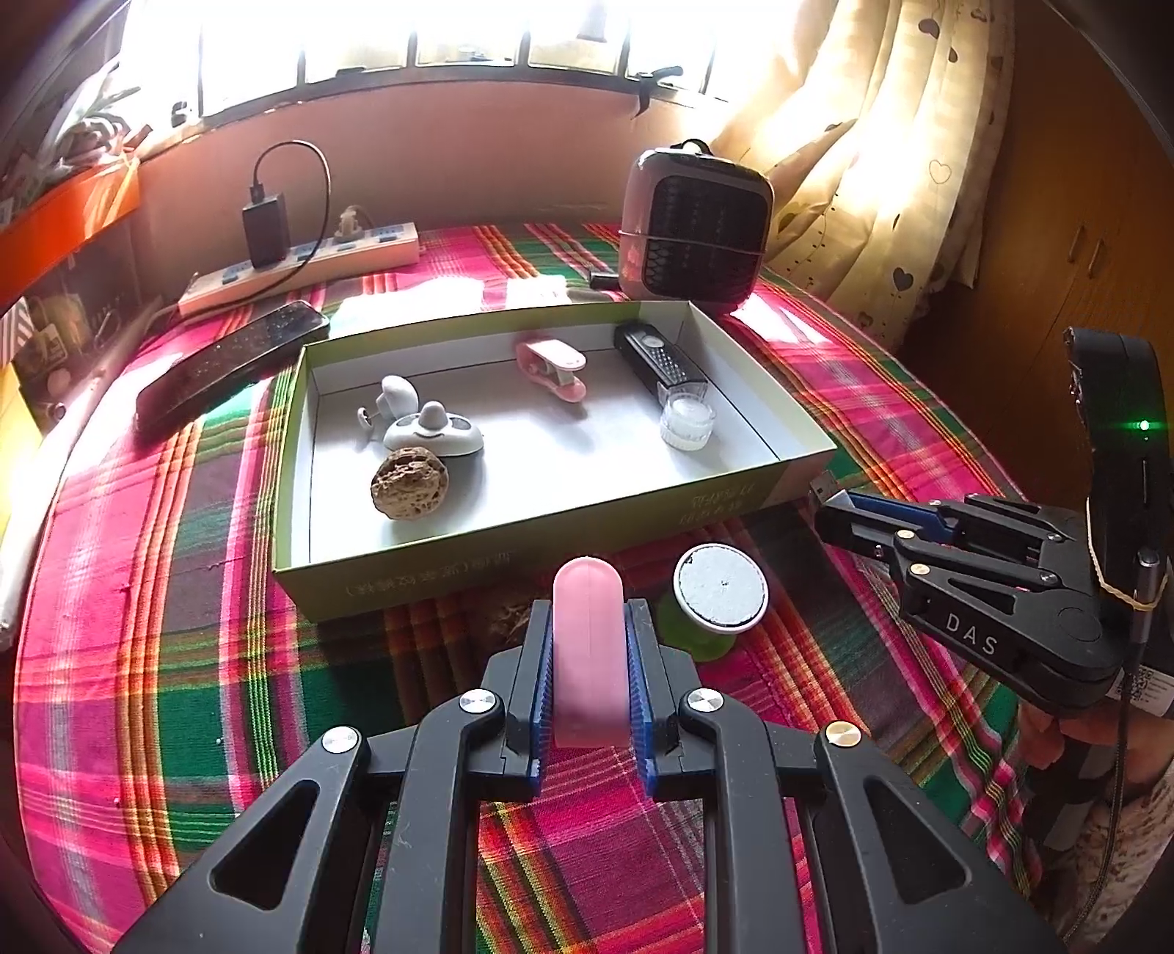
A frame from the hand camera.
Prompt: From the box located at (564, 478), how far is the pink clip located at (548, 362)? (Unit: inches)
Response: 2.7

Prompt: What's the pink clip located at (548, 362)'s width? (Unit: inches)
Response: 1.0

Prompt: Which one is deeper in the image, the pink clip located at (548, 362) or the walnut located at (409, 485)?
Response: pink clip

